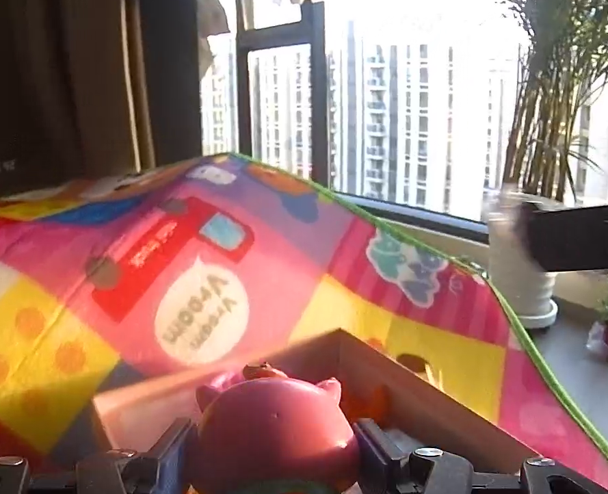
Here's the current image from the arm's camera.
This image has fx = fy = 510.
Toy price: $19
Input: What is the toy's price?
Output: The toy's price is $19.
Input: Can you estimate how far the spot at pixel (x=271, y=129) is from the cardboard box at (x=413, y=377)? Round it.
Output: About 300 cm
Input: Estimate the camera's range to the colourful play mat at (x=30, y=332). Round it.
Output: About 33 cm
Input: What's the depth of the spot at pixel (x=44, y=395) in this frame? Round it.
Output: About 33 cm
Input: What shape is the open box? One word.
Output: Rectangular
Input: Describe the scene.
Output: A gripper holds a shiny pink object with small ear-like bumps over an open box. Behind it is a brightly coloured sheet with cartoon prints, and a potted plant stands by a window. Tall buildings are visible outside in bright daylight.
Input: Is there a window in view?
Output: Yes, there is.
